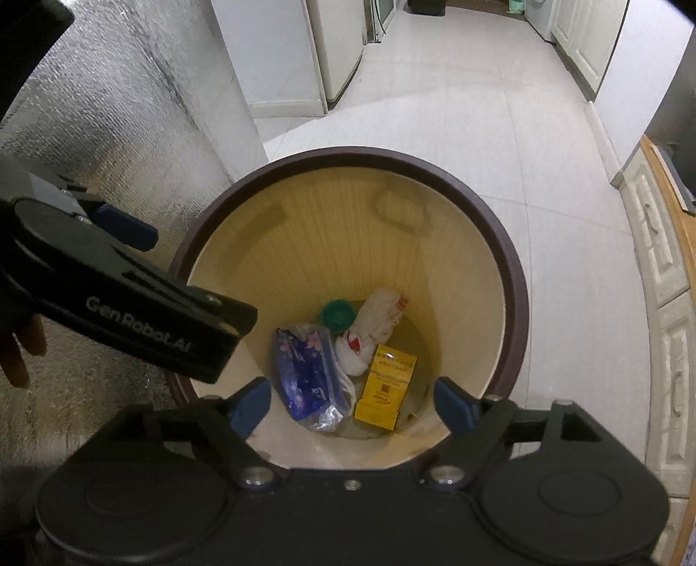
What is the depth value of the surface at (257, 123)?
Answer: roughly 105.9 centimetres
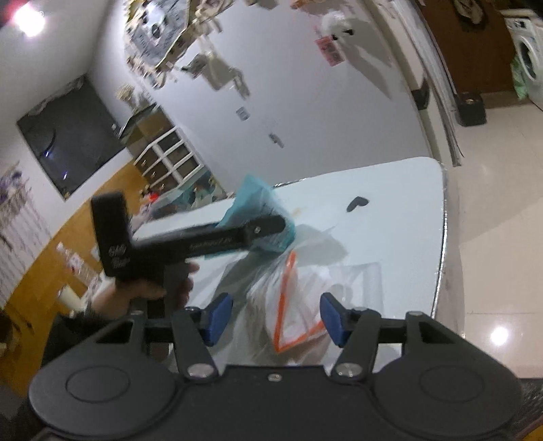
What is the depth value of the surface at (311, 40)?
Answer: roughly 63.6 centimetres
